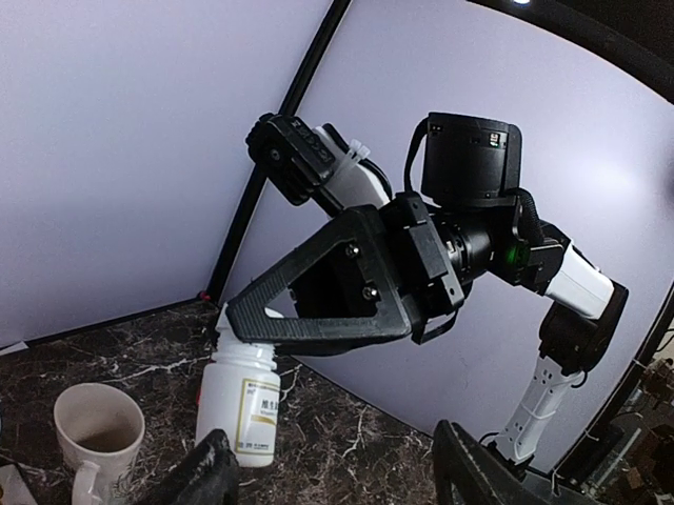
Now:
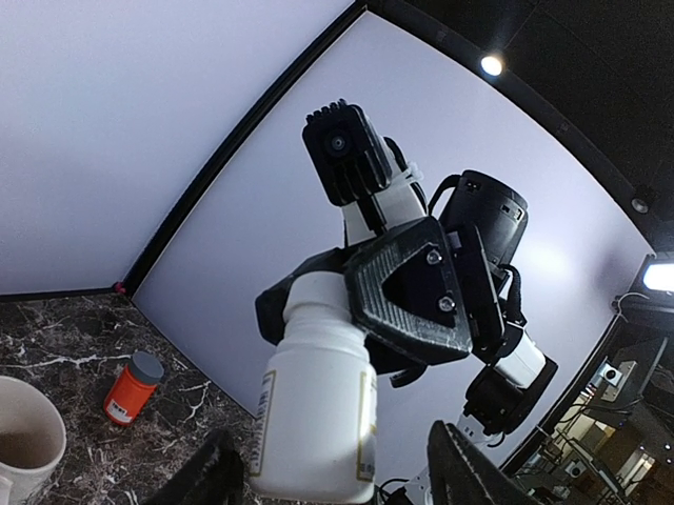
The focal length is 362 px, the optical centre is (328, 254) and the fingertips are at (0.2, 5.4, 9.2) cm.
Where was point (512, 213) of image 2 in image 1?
[485, 140]
